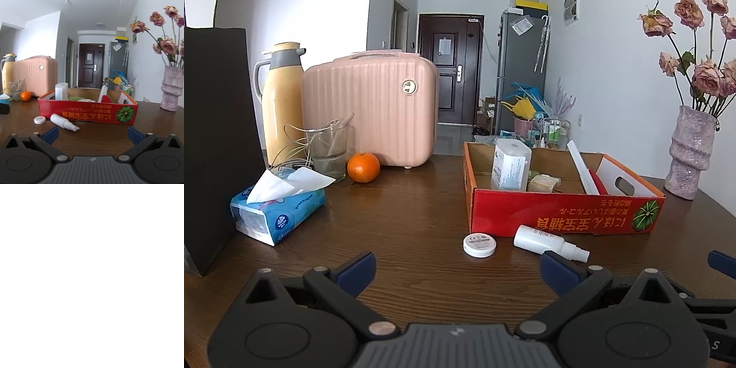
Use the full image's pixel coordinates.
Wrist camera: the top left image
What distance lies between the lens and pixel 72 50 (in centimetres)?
401.5

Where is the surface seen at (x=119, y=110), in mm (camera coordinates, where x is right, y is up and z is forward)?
(84, -55, 313)

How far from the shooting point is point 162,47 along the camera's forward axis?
33.6 cm

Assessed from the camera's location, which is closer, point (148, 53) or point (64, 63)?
point (148, 53)

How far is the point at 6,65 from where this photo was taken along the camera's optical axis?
56.2 cm

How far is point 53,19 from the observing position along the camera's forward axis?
2.44 m

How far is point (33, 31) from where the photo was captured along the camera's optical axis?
2.59 meters

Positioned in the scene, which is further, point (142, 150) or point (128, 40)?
point (128, 40)

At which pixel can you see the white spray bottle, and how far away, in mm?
[63,122], 278 mm

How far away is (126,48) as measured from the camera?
2.81m

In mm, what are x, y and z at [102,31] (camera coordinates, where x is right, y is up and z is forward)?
(434, 2694, 4069)

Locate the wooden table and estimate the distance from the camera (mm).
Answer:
[164, 127], 295 mm

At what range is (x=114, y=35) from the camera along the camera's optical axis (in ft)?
13.71

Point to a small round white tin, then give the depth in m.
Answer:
(39, 119), 0.302 m

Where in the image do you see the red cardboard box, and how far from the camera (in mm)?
[87, 112], 319 mm

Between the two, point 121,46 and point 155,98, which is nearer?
point 155,98

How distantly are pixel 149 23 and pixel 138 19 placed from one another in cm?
66.7

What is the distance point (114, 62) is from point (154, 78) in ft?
6.42

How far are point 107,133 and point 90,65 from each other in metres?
4.73

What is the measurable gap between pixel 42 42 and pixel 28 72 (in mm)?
2720

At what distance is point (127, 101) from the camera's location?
1.343 feet
